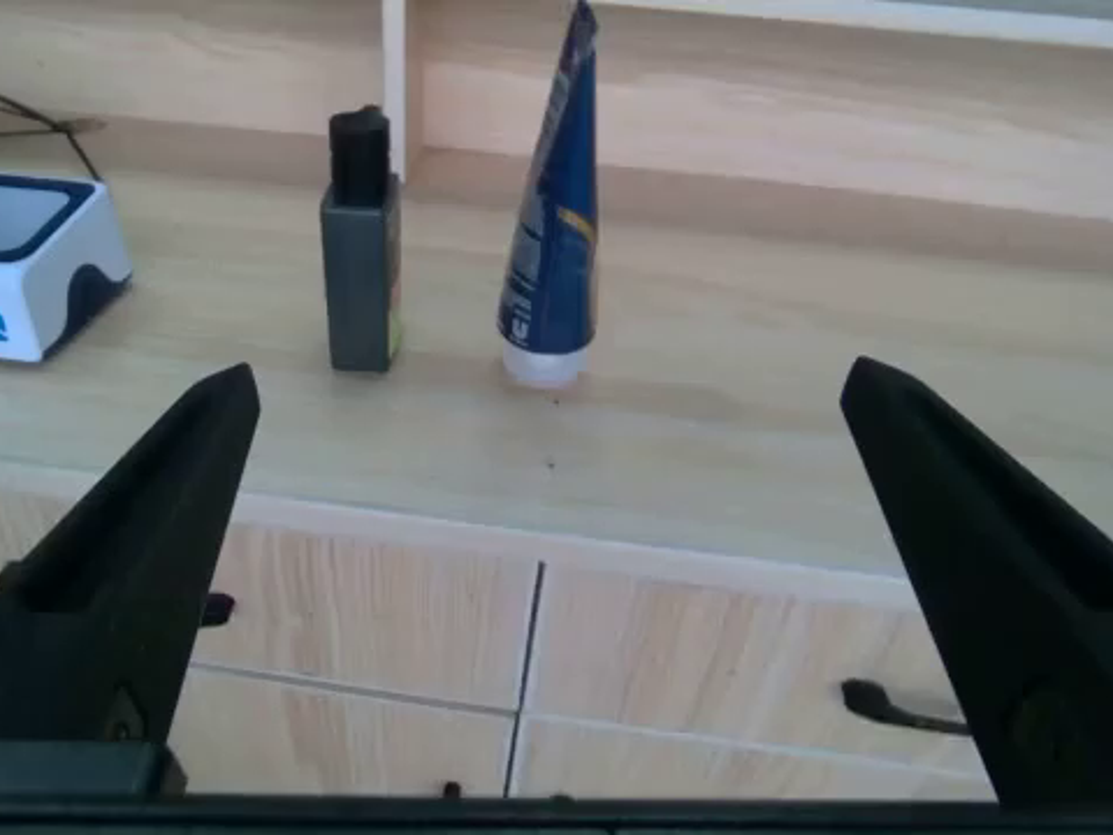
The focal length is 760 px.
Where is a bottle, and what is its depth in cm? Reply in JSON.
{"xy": [360, 200], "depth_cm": 38.4}
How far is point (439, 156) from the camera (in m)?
0.703
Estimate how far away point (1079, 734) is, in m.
0.074
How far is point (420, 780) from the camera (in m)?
0.518
